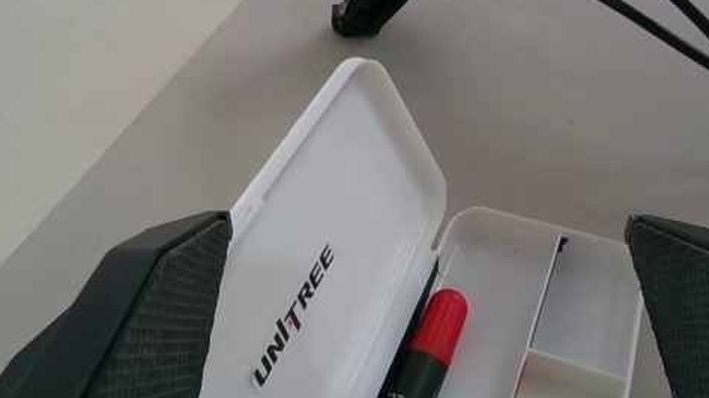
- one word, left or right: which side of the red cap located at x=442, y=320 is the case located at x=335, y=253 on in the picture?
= left
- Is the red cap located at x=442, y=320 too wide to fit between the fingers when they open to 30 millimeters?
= No.
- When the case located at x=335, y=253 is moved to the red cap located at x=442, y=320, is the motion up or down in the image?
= down
